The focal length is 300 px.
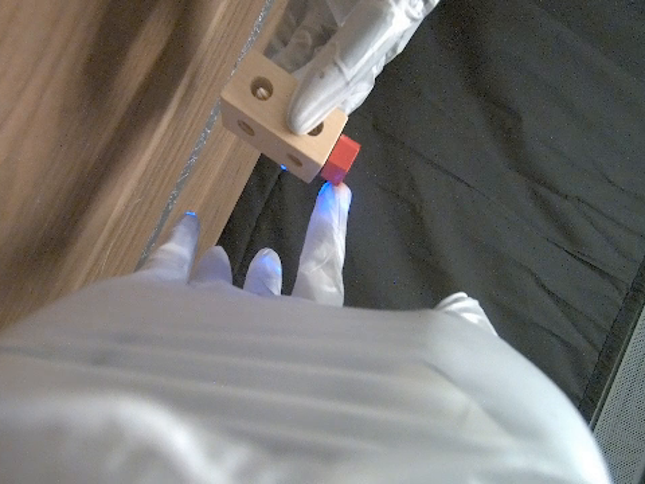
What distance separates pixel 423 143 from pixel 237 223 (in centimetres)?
41.2

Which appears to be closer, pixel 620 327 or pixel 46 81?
pixel 46 81

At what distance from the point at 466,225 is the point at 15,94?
676mm

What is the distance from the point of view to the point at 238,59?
1.101 ft

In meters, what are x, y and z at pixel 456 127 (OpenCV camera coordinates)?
(0.269, -0.217, 0.662)

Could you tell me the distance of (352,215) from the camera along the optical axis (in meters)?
0.618

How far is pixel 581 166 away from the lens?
2.250 ft

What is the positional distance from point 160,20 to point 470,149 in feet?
2.029

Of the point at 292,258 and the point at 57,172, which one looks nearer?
the point at 57,172

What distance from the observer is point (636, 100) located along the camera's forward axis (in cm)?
70.9

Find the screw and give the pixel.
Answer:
[341, 159]

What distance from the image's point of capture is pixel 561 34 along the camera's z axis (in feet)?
2.297

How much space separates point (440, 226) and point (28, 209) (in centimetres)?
63.0

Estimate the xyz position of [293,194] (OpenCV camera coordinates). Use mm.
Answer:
(-63, -89, 609)

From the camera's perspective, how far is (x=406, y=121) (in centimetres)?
64.9

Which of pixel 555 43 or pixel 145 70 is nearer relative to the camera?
pixel 145 70

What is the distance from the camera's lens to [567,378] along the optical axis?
64.9 centimetres

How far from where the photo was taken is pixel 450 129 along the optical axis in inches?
25.96
